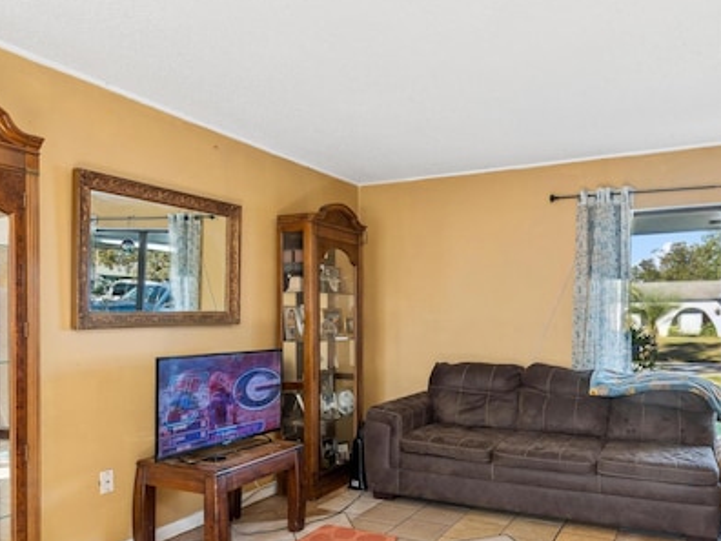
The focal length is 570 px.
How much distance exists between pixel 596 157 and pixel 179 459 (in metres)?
3.43

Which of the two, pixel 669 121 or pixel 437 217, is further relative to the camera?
pixel 437 217

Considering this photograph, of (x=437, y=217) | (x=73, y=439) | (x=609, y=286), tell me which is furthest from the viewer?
(x=437, y=217)

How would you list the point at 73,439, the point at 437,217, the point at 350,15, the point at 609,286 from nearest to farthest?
1. the point at 350,15
2. the point at 73,439
3. the point at 609,286
4. the point at 437,217

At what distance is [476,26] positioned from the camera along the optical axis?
92.5 inches

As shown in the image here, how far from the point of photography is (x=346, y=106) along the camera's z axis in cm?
332

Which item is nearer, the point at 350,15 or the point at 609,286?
the point at 350,15

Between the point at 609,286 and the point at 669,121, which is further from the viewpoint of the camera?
the point at 609,286

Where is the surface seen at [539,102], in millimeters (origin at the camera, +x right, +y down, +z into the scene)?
(1008, -931, 3125)

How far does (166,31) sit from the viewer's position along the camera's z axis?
2.55m

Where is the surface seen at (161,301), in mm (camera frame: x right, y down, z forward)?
(-1109, 184, 3363)

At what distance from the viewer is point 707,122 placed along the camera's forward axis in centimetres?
332

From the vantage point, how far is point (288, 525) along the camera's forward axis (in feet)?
11.1

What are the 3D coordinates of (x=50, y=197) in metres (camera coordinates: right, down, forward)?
(-1.45, -0.34, 2.90)

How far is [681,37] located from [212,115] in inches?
101

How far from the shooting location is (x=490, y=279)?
4.48m

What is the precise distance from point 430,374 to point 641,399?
1.67 meters

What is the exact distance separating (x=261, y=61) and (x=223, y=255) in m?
1.38

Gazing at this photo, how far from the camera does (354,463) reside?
4.19 m

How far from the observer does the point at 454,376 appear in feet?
13.9

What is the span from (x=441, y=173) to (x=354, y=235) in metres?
0.91

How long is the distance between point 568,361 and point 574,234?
3.16 feet

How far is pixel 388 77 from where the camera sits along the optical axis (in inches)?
114
